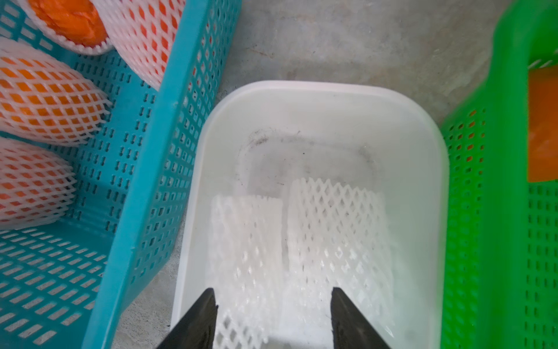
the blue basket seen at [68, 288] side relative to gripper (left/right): left
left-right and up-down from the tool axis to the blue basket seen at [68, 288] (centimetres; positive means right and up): [-15, -4]
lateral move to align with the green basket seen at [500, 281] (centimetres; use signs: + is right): 11
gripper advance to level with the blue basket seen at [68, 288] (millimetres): 35
